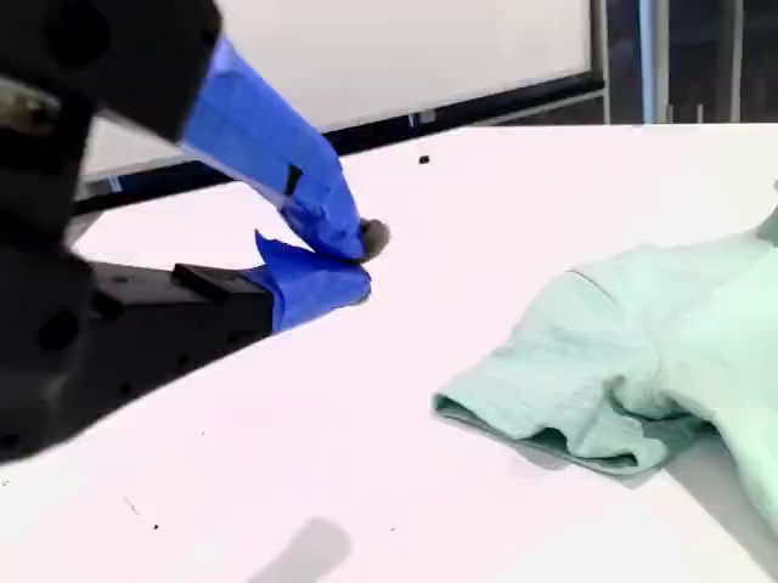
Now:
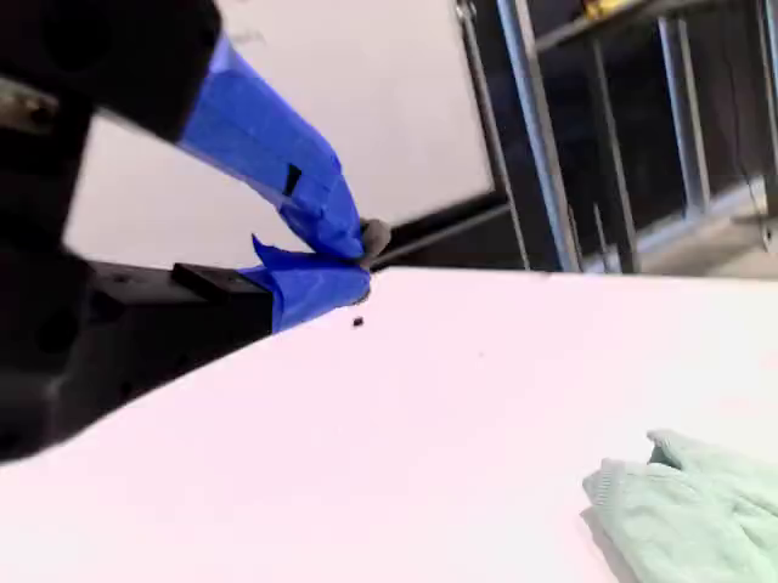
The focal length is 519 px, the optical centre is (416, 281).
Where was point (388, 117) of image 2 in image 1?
out of view
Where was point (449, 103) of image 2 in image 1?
out of view
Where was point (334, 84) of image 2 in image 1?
out of view
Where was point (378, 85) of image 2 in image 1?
out of view
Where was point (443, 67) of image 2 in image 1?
out of view
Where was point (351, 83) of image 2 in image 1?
out of view
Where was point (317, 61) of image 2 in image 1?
out of view
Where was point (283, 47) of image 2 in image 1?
out of view
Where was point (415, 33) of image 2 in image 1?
out of view
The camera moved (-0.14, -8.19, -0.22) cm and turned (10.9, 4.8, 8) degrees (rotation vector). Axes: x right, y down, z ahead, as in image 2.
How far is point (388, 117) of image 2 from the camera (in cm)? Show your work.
In image 1: out of view, so can't triangulate
Depth ≈ 146.5 cm
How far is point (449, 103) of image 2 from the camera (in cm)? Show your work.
In image 1: out of view, so can't triangulate
Depth ≈ 157.2 cm
